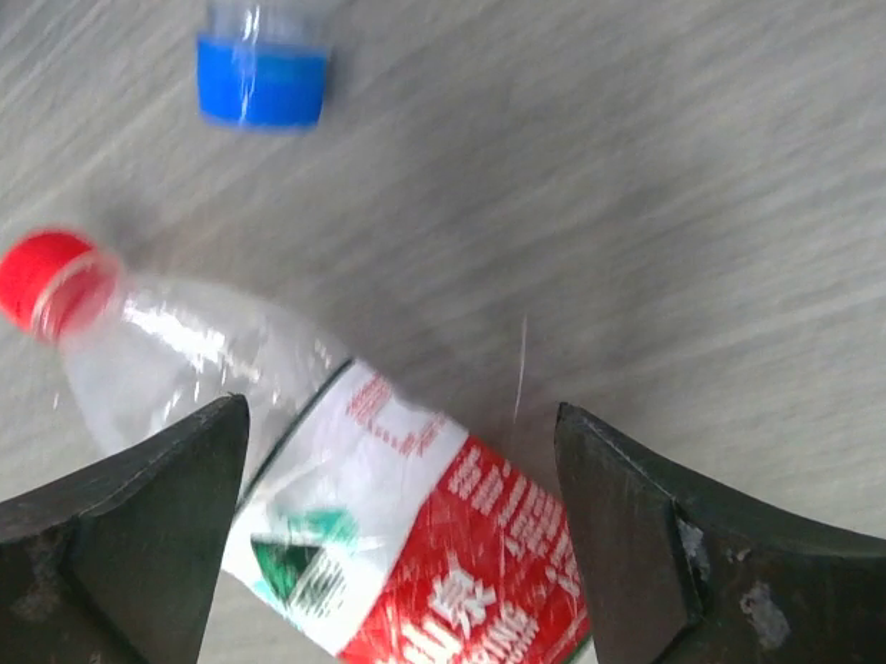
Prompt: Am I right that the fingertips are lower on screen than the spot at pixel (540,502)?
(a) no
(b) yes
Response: (a) no

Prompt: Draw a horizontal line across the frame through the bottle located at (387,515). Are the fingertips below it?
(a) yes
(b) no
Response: (b) no

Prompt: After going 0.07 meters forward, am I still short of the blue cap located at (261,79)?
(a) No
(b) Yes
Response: (a) No

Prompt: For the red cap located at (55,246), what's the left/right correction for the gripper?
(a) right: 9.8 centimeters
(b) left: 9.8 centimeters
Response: (b) left: 9.8 centimeters

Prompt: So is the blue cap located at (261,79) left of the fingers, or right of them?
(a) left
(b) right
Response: (a) left

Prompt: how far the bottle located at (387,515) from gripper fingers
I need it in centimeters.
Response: 2.4 centimeters

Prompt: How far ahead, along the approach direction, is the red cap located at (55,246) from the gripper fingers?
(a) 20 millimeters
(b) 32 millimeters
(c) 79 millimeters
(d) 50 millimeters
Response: (d) 50 millimeters

